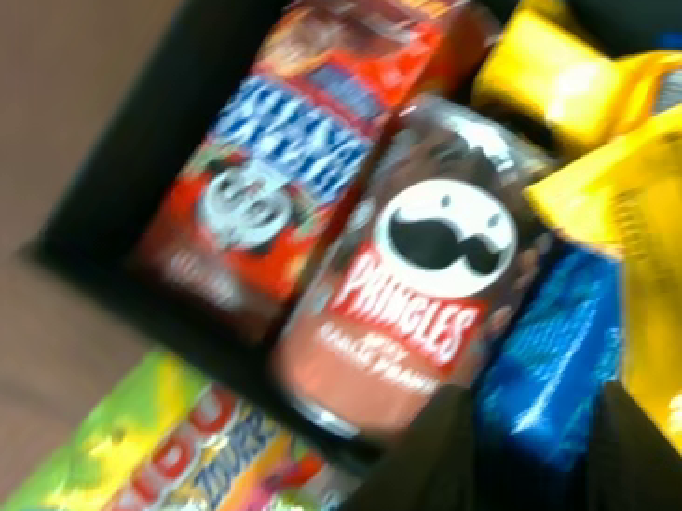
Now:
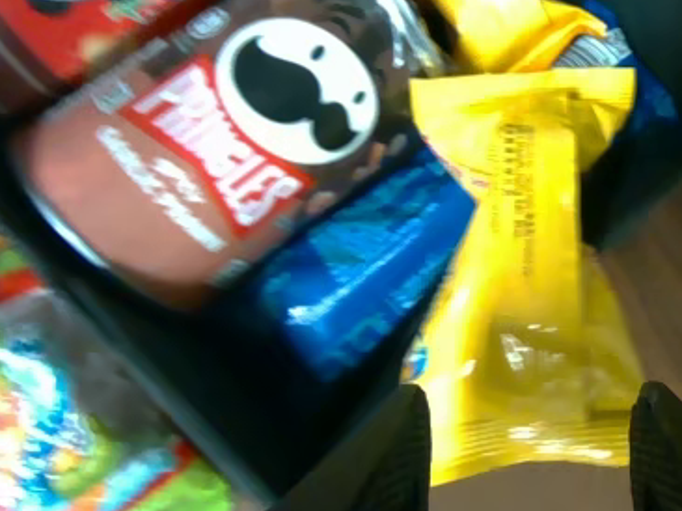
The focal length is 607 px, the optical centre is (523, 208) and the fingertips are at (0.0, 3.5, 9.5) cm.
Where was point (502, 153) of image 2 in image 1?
[622, 223]
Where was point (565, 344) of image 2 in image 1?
out of view
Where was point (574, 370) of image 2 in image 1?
out of view
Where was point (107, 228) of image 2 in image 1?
[349, 402]
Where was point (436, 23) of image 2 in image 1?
[532, 129]
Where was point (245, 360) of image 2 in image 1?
[493, 475]
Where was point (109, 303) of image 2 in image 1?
[366, 461]
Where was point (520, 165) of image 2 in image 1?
[641, 227]
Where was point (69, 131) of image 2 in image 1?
[300, 338]
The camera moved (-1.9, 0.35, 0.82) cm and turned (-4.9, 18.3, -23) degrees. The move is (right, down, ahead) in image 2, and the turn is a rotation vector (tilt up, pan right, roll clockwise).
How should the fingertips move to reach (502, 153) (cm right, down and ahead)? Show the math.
Same point in image 1: (622, 223)
Lens distortion: small
With the camera's turn undone = (622, 223) rotated by (4.9, -18.3, 23) degrees = (428, 171)
Disparity in x = 428 - 502 = -74 px
Pixels from centre = 428 - 523 = -95 px
Depth = (focal length · move right - pixels from centre · move ahead) / disparity = (607 · (-1.9) - (-95) · 0.82) / (-74) = (-1153.3 - (-77.9)) / (-74) = -1075.4 / (-74) = 14.5 cm
Right of the camera = (x - centre x) · depth / focal length = (502 - 523) · 14.5 / 607 = -0.5 cm
Down from the camera = (y - centre y) · depth / focal length = (153 - 208) · 14.5 / 607 = -1.3 cm
Offset = (right, down, depth) - fingertips = (-0.5, -1.3, 14.5) - (0.0, 3.5, 9.5) = (-0.5, -4.8, 5.0) cm
Between the fingers? no
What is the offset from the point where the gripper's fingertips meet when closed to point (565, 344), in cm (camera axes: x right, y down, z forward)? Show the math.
Same point in image 1: out of view, so can't triangulate
Estimated depth ≈ 13.2 cm
Right of the camera = (x - centre x) · depth / focal length = (565 - 523) · 13.2 / 607 = 0.9 cm
Down from the camera = (y - centre y) · depth / focal length = (344 - 208) · 13.2 / 607 = 3.0 cm
Offset = (right, down, depth) - fingertips = (0.9, 3.0, 13.2) - (0.0, 3.5, 9.5) = (0.9, -0.5, 3.7) cm
Between the fingers? no
